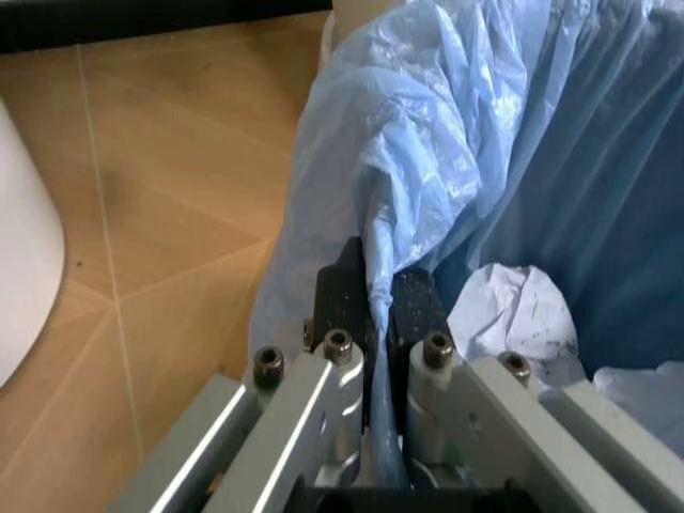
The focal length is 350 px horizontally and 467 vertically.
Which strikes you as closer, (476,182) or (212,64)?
(476,182)

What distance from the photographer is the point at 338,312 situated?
102mm

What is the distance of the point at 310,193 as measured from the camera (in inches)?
5.57

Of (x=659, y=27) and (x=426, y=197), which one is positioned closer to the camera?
(x=426, y=197)

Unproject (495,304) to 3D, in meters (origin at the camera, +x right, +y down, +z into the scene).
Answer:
(0.105, 0.024, 0.234)

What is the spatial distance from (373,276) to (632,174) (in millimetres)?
183

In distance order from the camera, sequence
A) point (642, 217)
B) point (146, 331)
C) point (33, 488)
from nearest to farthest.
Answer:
point (642, 217) → point (33, 488) → point (146, 331)

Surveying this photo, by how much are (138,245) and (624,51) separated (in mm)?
521

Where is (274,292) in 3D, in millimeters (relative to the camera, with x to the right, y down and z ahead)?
(-29, 12, 154)

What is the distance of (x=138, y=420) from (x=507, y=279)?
0.387 m

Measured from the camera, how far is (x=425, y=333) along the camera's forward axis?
0.313 ft

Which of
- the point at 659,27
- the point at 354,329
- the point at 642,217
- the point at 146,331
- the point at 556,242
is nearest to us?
the point at 354,329

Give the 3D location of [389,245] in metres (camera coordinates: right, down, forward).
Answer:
(0.015, -0.003, 0.107)

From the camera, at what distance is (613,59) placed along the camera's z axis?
0.546ft

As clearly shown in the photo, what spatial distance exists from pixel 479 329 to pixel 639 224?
10.1cm

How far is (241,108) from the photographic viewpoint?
633mm

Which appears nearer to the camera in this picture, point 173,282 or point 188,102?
point 173,282

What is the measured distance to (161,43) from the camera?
68.1 centimetres

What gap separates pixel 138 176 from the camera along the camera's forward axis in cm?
52.6

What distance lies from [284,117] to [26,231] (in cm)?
40.1

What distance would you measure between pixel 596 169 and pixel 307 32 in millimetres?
717

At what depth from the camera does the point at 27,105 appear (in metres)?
0.553

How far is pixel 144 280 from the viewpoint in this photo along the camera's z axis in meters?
0.454
